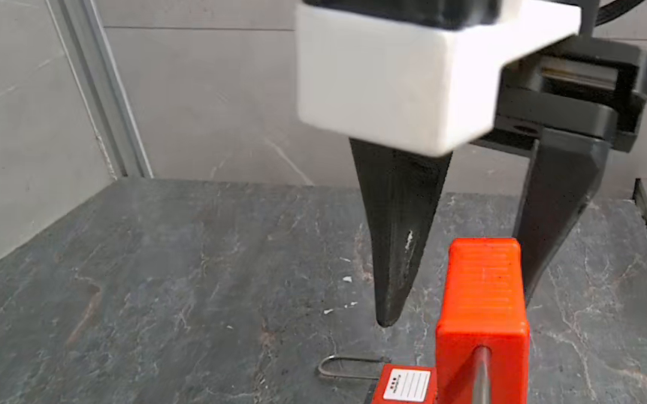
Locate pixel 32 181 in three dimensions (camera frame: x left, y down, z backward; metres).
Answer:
(0.324, -0.021, -0.738)

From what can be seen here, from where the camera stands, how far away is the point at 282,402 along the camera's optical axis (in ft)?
1.362

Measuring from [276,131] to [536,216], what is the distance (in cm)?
64.8

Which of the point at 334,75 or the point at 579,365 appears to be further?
the point at 579,365

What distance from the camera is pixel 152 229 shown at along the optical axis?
0.683 metres

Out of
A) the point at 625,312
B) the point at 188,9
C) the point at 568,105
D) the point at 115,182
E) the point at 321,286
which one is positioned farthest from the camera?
the point at 115,182

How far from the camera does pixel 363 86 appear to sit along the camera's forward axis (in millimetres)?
89

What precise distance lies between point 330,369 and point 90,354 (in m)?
0.208

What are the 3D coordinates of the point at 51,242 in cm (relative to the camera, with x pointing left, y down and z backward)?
(28.6, 4.4, -69.0)

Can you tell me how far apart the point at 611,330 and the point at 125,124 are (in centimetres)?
70.0

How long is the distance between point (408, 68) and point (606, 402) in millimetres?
362

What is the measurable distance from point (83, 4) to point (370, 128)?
76.2 centimetres

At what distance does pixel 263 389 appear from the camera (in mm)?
432

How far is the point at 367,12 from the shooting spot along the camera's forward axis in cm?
8.4

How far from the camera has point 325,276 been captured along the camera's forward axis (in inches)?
21.40

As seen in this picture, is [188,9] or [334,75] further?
[188,9]

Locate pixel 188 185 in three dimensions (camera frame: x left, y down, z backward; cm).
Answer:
(16.5, -2.0, -77.2)

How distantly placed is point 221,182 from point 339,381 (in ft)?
1.328

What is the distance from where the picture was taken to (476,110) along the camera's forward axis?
0.089m

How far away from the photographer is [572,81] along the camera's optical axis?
0.141m

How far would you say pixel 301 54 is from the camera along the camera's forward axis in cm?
9.5

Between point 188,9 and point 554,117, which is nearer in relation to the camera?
point 554,117

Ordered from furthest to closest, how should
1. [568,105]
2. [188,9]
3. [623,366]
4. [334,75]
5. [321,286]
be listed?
[188,9] → [321,286] → [623,366] → [568,105] → [334,75]
